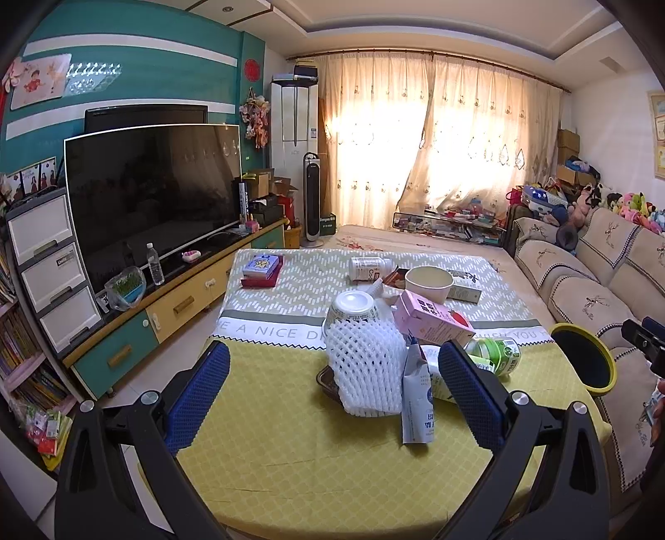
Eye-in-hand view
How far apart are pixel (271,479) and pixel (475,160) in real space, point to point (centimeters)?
307.5 centimeters

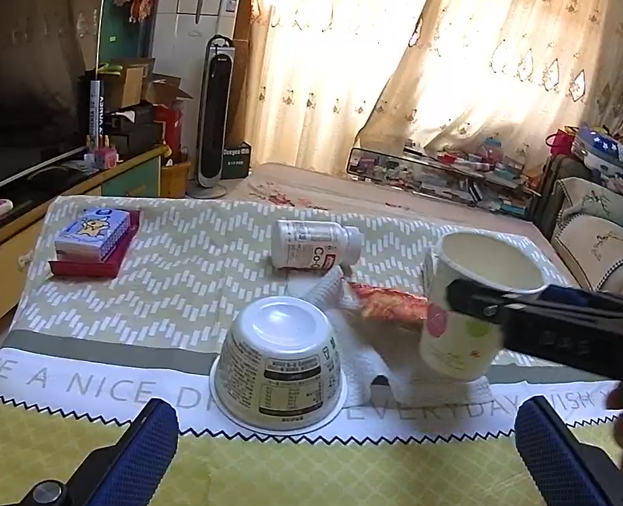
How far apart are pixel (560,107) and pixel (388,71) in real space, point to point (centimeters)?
125.4 centimeters

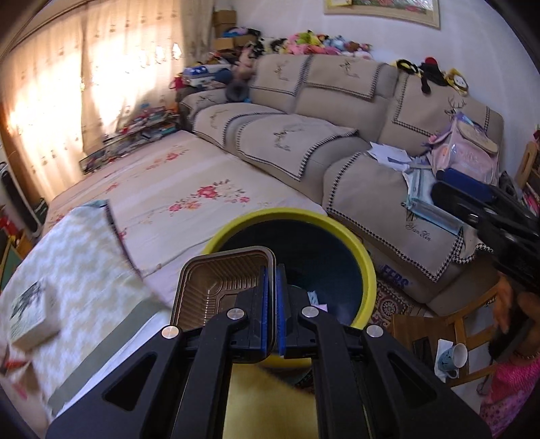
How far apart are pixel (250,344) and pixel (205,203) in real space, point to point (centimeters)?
108.9 centimeters

